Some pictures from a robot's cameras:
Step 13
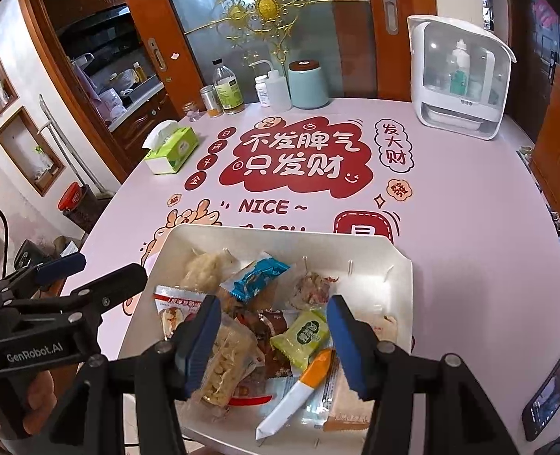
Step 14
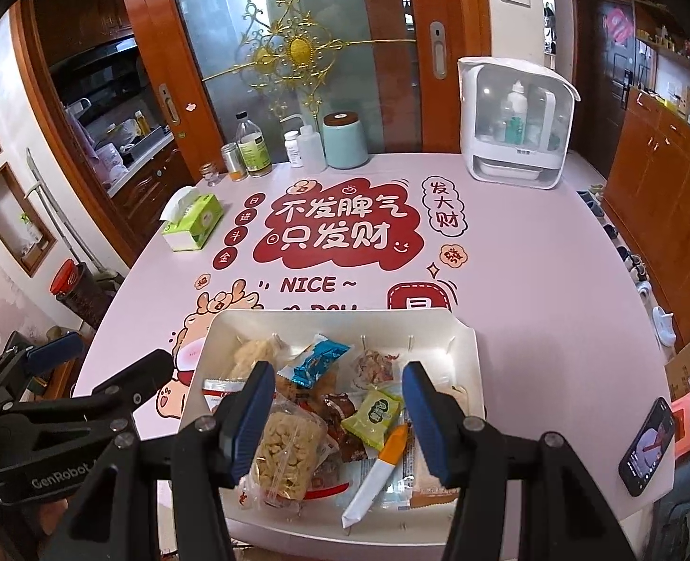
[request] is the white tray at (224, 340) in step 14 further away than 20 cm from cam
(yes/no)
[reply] yes
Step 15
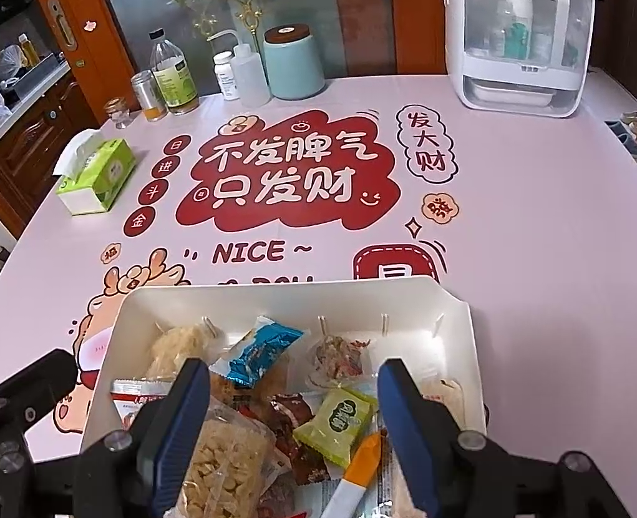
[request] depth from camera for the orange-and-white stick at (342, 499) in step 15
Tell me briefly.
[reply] About 22.1 cm.
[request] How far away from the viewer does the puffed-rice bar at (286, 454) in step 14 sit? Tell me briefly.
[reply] It's 23.3 cm away.
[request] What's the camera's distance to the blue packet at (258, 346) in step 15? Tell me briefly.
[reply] 30.8 cm.
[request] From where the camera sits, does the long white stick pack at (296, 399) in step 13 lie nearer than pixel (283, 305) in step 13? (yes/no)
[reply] yes
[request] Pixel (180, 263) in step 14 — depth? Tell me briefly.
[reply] I'd say 57.0 cm.
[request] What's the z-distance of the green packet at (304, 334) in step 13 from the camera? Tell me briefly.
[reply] I'd estimate 22.9 cm.
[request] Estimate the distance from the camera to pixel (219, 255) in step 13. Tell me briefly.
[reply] Maybe 33.9 cm.
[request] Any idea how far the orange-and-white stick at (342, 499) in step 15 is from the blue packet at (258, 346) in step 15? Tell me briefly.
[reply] It comes to 14.2 cm.
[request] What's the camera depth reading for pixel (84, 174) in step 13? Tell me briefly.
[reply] Estimated at 122.3 cm.
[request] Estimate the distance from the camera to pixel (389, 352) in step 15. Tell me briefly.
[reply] Somewhere near 36.0 cm.
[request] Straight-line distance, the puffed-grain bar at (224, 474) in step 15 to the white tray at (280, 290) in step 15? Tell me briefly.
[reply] Looks like 16.4 cm.
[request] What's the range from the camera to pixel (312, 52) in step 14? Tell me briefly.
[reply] Pixel (312, 52) in step 14 sits about 57.4 cm away.
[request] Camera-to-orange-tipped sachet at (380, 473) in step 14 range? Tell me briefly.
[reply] 21.8 cm or so.
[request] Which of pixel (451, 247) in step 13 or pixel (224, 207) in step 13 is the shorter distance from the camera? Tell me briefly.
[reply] Pixel (451, 247) in step 13 is in front.
